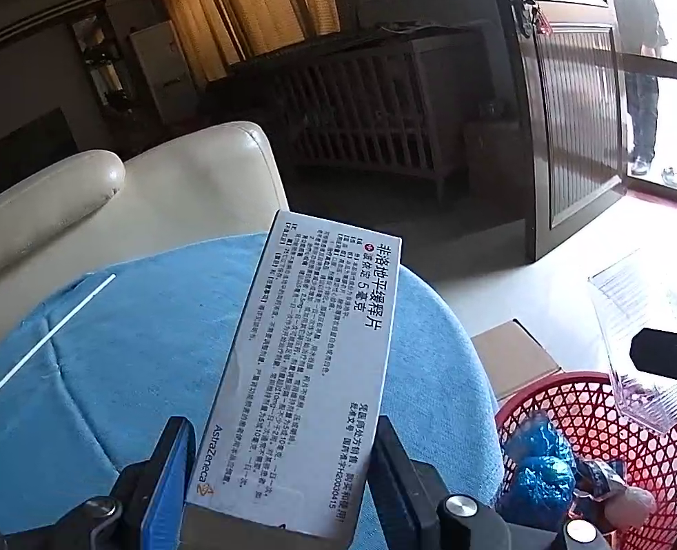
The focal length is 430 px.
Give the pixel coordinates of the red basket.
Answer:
[648,466]

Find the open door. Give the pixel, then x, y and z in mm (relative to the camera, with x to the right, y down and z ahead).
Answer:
(576, 109), at (966, -669, 1406)

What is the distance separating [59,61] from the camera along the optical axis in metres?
3.415

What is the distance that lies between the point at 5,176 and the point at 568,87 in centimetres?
465.2

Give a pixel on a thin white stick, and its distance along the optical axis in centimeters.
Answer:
(18, 365), 55.5 centimeters

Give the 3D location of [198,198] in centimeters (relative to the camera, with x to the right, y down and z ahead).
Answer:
(-30.6, -17.6, 89.5)

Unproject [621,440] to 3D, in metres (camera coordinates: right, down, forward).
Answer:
(0.333, 0.173, 0.378)

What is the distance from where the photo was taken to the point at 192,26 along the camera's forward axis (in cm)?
365.3

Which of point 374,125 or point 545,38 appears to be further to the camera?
point 374,125

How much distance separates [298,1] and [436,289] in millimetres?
2412

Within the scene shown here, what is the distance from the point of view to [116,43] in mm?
3738

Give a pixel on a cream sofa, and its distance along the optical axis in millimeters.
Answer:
[83,218], 744 millimeters

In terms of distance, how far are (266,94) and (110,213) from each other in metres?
2.077

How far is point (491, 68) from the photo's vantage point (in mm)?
2022

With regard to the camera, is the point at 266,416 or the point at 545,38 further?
the point at 545,38

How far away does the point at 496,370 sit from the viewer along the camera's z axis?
1.933 feet

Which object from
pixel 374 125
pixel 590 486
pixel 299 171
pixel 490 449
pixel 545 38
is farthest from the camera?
pixel 299 171

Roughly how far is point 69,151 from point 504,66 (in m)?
4.098

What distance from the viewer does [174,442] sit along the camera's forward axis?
0.298ft

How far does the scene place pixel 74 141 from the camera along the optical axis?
372.9 centimetres

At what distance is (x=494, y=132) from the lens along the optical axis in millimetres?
1820

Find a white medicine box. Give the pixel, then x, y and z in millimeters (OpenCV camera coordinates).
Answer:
(310, 369), at (-7, 26, 113)
